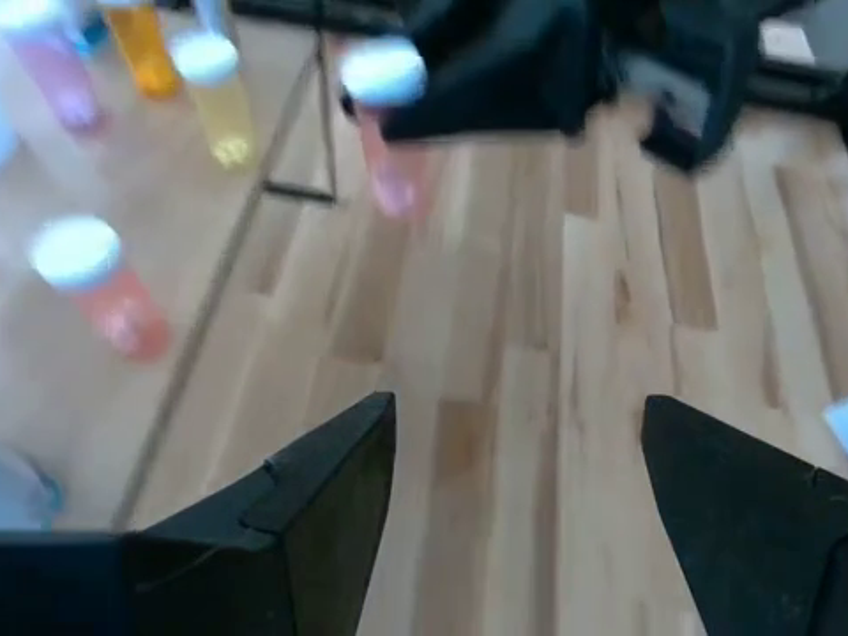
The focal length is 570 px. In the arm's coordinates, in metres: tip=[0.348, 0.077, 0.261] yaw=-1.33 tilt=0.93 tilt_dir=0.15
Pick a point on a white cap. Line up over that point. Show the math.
White cap: at (76, 246)
Spot straight below the gripper: (442, 604)
Offset right in the image: about -0.141 m
Offset up in the image: about 0.083 m
Image right, in the arm's axes = (cos(yaw), sin(yaw)) = (cos(-1.33), sin(-1.33)) = (0.238, -0.971)
Image up, in the arm's axes = (-sin(yaw), cos(yaw)) = (0.971, 0.238)
Move = offset right * image right + offset up * image up = -0.141 * (0.238, -0.971) + 0.083 * (0.971, 0.238) = (0.047, 0.157) m
New position = tip + move = (0.348, 0.077) + (0.047, 0.157) = (0.395, 0.234) m
Length of the move = sqrt(0.047^2 + 0.157^2) = 0.164 m
Lined up already (within 0.02 m)? 0.164 >= 0.02, so no
